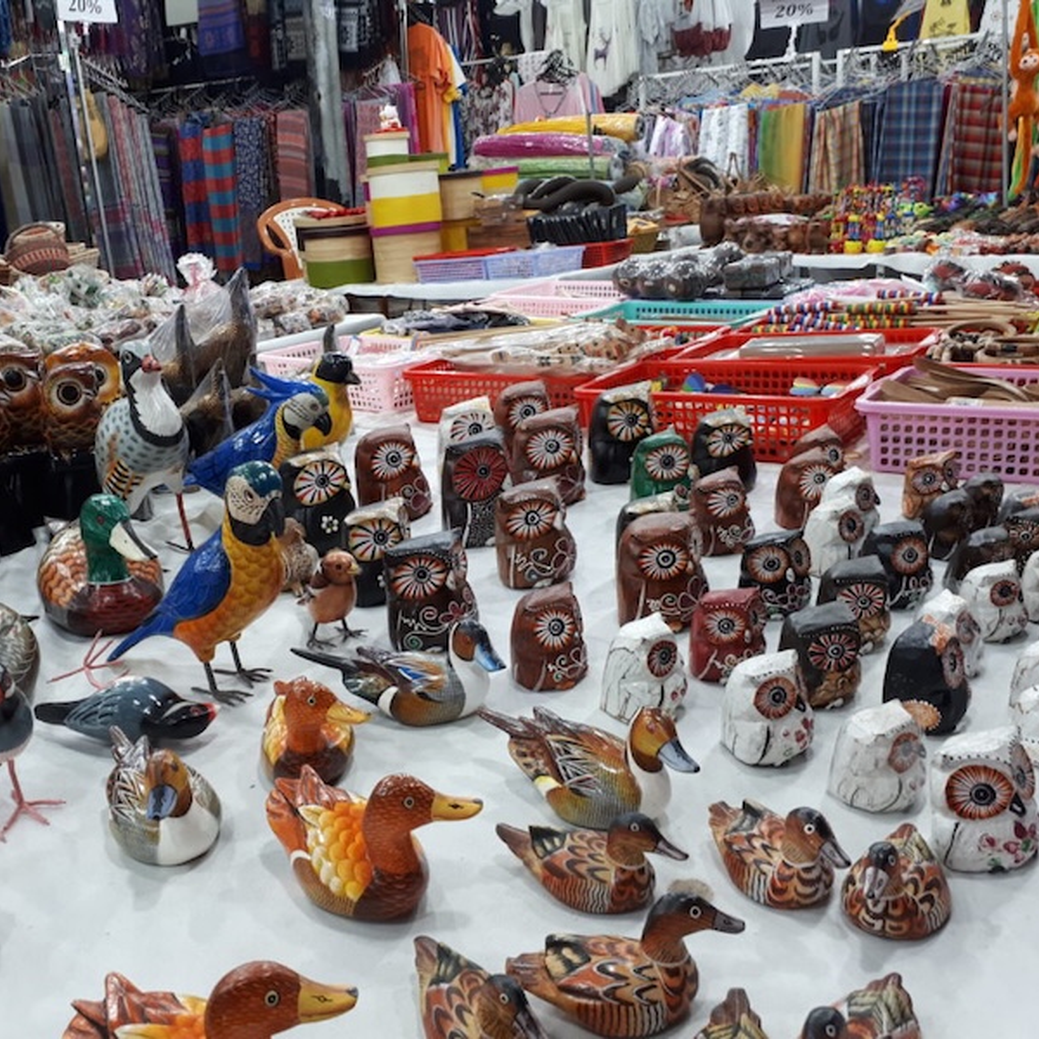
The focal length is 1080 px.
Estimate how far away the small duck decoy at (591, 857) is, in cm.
68.4
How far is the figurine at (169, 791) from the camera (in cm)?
77.6
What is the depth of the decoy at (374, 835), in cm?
69.3
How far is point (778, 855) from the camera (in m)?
0.652
